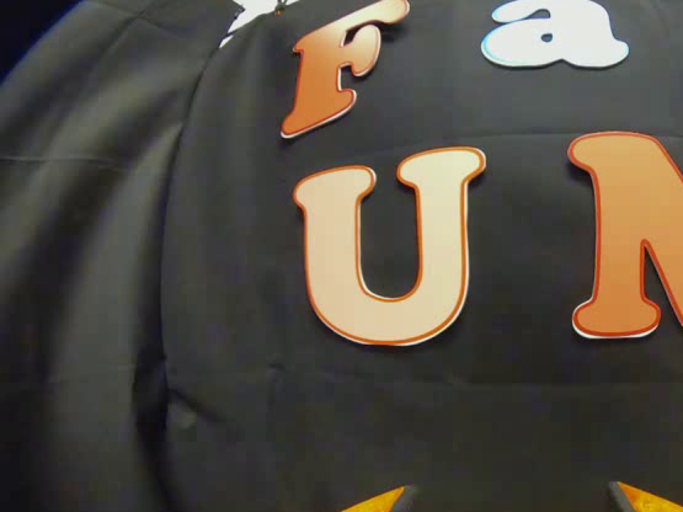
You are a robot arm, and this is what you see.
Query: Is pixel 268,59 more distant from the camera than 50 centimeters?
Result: yes
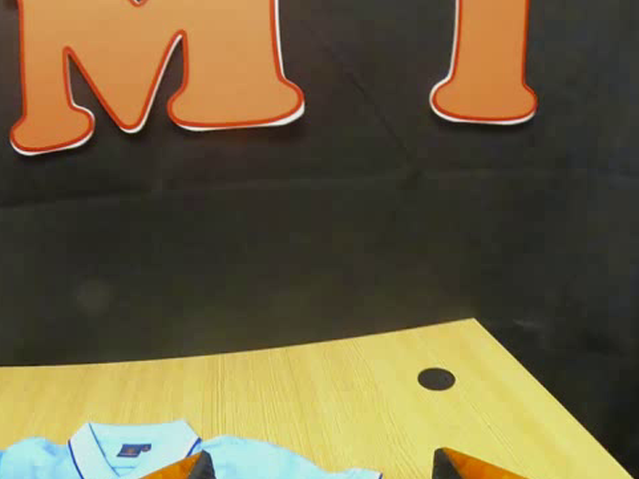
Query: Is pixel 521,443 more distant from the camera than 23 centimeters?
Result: yes
